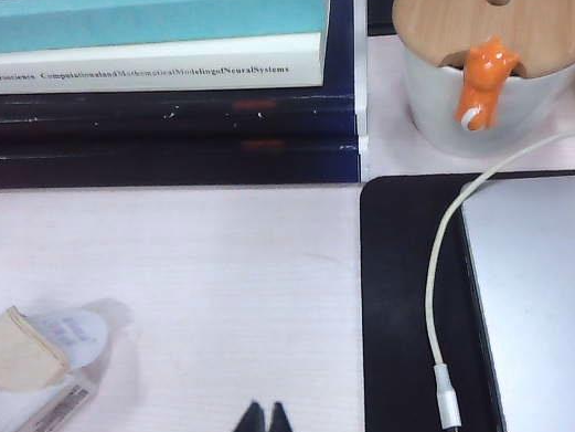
1. how much further is pixel (162, 76) than pixel (468, 390) from the cam
Answer in mm.
The gap is 64 mm.
2. I want to know how far pixel (315, 175) is from the camera. Answer in mm.
296 mm from the camera.
3. What is the depth value of pixel (305, 11) (mm)?
I'd estimate 261 mm.
